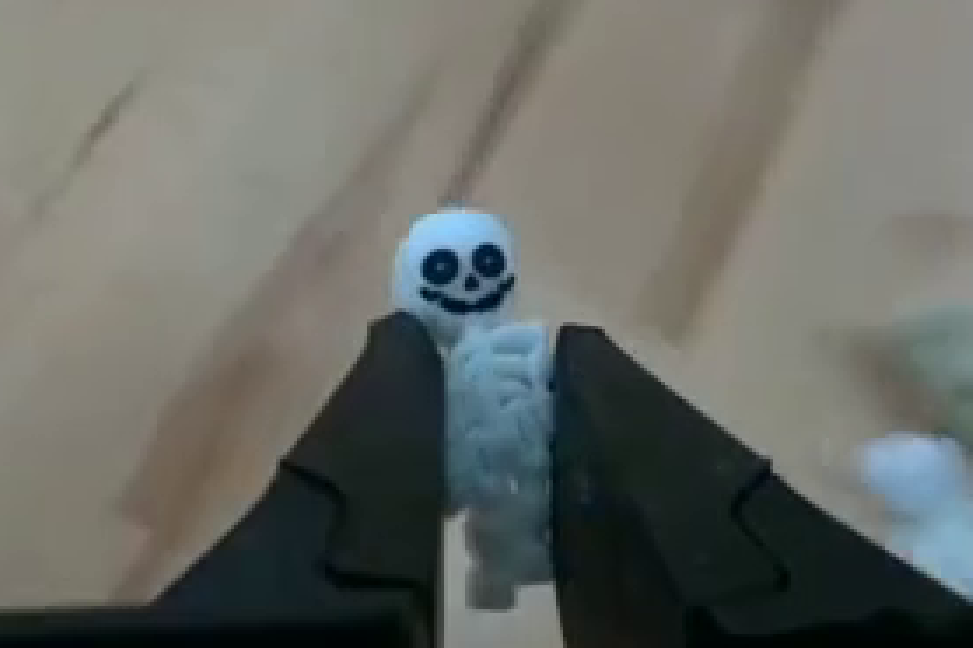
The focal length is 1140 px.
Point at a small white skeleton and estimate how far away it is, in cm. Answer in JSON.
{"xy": [456, 278], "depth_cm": 10.5}
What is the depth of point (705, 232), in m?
0.190
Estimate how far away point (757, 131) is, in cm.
19.7
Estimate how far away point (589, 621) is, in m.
0.089
